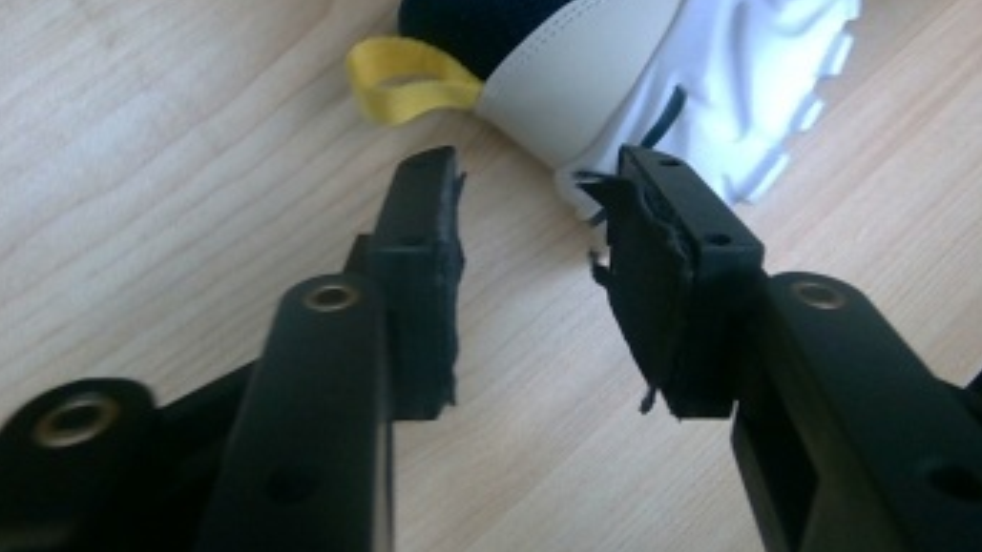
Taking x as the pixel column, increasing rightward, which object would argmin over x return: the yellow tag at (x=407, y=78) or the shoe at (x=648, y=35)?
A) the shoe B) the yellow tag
B) the yellow tag
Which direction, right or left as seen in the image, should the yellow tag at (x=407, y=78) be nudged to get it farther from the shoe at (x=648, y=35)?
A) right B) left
B) left
